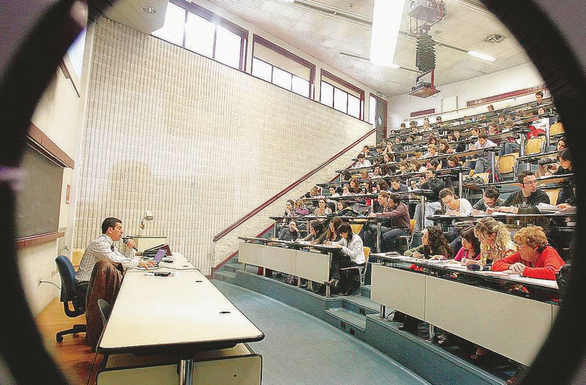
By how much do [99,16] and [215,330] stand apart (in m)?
1.39

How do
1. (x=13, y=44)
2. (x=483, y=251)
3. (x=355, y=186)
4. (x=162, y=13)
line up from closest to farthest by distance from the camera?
(x=13, y=44) < (x=483, y=251) < (x=162, y=13) < (x=355, y=186)

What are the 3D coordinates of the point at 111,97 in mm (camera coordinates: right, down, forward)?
(-2743, -1432, 5281)

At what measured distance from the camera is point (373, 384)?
2250 mm

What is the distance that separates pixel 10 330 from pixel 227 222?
574cm

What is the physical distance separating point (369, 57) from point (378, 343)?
6.95 metres

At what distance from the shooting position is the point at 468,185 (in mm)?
5004

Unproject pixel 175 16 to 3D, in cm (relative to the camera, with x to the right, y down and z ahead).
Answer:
(-203, -305, 606)

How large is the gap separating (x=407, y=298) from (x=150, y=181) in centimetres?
443

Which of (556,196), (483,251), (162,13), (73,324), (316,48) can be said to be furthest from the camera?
(316,48)

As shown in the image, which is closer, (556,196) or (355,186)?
(556,196)

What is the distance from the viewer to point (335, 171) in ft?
29.4

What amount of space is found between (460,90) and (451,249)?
8.18 m

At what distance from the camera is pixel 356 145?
975cm

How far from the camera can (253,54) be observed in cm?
740

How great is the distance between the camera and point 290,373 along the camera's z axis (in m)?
2.40

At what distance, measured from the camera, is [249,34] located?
23.8 ft

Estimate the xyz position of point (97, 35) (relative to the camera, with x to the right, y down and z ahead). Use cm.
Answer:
(-285, -228, 511)

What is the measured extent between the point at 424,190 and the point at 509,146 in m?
1.90

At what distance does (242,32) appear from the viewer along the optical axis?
7.13 meters

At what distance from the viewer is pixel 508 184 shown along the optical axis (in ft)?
14.5

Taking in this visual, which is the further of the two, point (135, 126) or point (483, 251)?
point (135, 126)

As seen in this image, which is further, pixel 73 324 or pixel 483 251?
pixel 73 324
